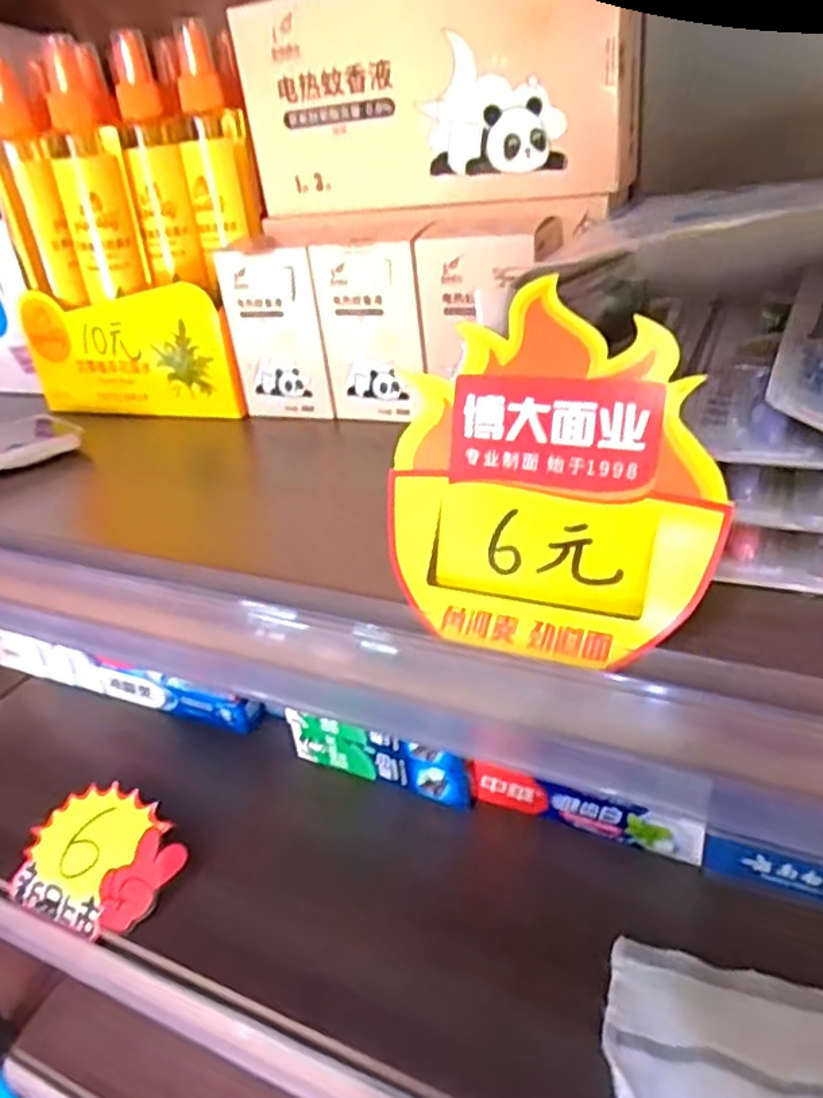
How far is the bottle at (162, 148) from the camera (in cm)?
49.8
